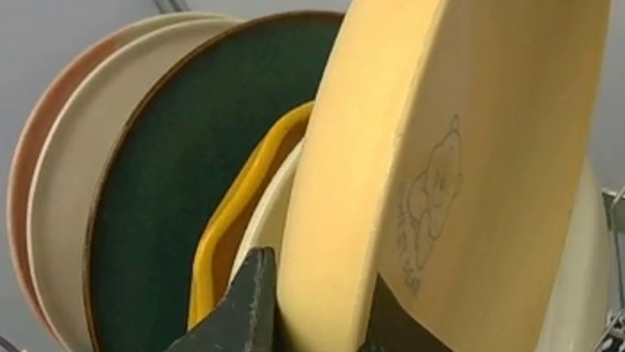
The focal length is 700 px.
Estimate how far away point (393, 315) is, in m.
0.103
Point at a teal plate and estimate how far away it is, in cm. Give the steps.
Position in the image: (202, 120)
Endpoints: (93, 340), (273, 15)
Size in the image = √((273 - 93)² + (340 - 15)²) = 372 px
True size ≈ 14.5 cm
Distance from the camera = focal length × true size / size in the image = 700 × 14.5 / 372 = 27.3 cm
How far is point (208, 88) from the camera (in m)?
0.277
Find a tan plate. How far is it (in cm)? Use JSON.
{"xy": [445, 156], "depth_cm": 19.3}
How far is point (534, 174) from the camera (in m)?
0.235
